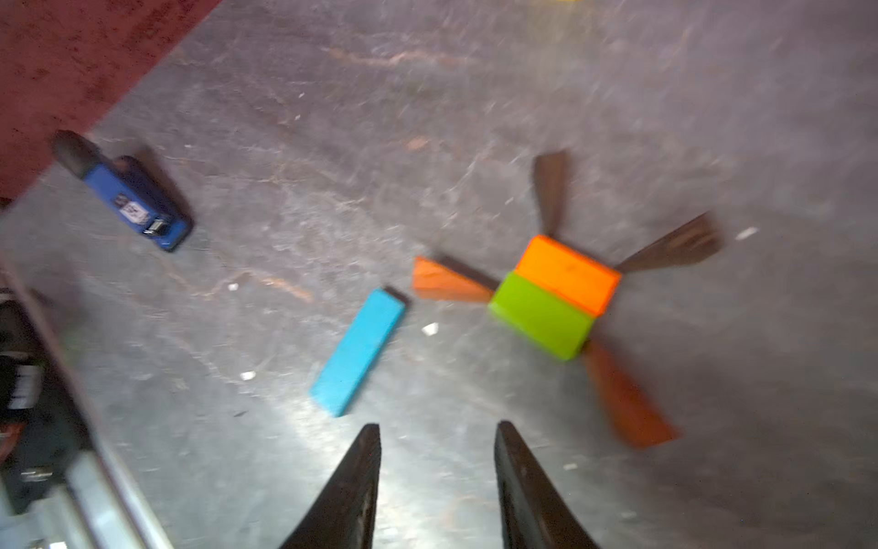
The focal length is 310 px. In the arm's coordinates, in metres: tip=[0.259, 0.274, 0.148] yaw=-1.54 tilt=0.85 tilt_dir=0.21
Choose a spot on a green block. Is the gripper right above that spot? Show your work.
Green block: pixel (526, 305)
Where the gripper would land: (473, 418)
Gap right in the image ≈ 0.040 m
Gap up in the image ≈ 0.067 m
Image right, in the arm's axes = (cos(yaw), sin(yaw)) = (cos(-1.54), sin(-1.54)) = (0.031, -1.000)
Image up, in the arm's axes = (-sin(yaw), cos(yaw)) = (1.000, 0.031)
Move = gap right × image right + gap up × image up = 0.040 × (0.031, -1.000) + 0.067 × (1.000, 0.031) = (0.068, -0.038) m
Target = tip + move = (0.259, 0.274) + (0.068, -0.038) = (0.327, 0.236) m
Length of the move = √(0.068² + (-0.038)²) = 0.078 m
Lined up (within 0.02 m)? 0.078 ≥ 0.02, so no
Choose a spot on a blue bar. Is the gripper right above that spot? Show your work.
Blue bar: pixel (358, 349)
Where the gripper would land: (473, 418)
Gap right in the image ≈ -0.084 m
Gap up in the image ≈ 0.043 m
Image right, in the arm's axes = (cos(yaw), sin(yaw)) = (cos(-1.54), sin(-1.54)) = (0.031, -1.000)
Image up, in the arm's axes = (-sin(yaw), cos(yaw)) = (1.000, 0.031)
Move = gap right × image right + gap up × image up = -0.084 × (0.031, -1.000) + 0.043 × (1.000, 0.031) = (0.040, 0.085) m
Target = tip + move = (0.259, 0.274) + (0.040, 0.085) = (0.299, 0.359) m
Length of the move = √(0.040² + 0.085²) = 0.094 m
Lined up (within 0.02 m)? 0.094 ≥ 0.02, so no
